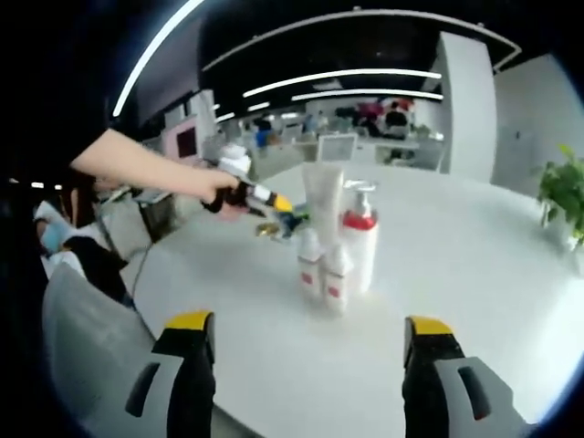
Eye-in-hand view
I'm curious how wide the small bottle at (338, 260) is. 2.7cm
